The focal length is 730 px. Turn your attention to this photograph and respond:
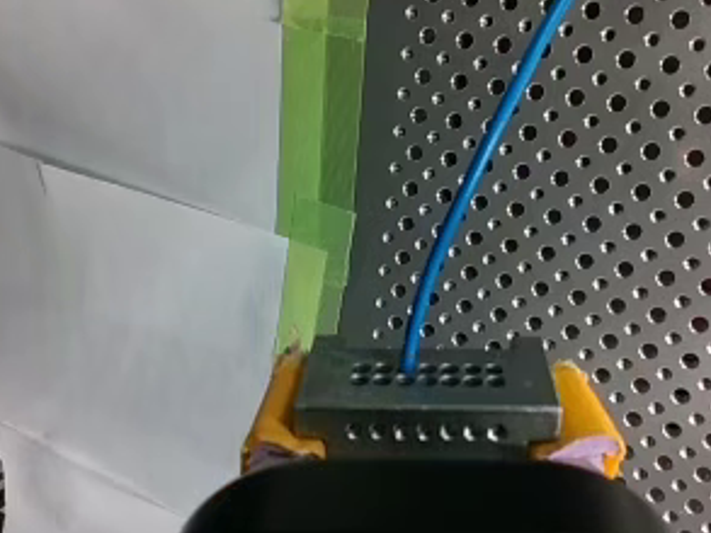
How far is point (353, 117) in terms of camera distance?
1.333ft

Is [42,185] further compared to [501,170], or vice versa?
[42,185]

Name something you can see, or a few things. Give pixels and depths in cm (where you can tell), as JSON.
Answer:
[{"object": "dark connector", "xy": [428, 391]}, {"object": "perforated table", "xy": [687, 209], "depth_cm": 34.2}]

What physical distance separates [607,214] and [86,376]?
0.408m

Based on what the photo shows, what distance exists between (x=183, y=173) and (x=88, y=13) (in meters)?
0.114

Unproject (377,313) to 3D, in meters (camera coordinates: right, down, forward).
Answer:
(0.013, 0.028, 0.431)

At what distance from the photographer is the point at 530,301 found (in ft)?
1.275

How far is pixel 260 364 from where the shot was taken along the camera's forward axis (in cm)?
48.3

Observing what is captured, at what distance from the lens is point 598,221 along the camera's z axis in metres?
0.364

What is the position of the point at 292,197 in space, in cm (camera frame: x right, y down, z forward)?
(-3.7, -4.1, 43.7)

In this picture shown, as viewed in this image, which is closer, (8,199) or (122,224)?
(122,224)

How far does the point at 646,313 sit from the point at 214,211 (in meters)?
0.264

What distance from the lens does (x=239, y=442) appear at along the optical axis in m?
0.511

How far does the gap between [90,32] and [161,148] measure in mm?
84

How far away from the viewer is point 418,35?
37.9 cm

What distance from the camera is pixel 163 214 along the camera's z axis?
485mm

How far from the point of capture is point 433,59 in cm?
37.9

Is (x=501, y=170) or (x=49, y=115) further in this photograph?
(x=49, y=115)
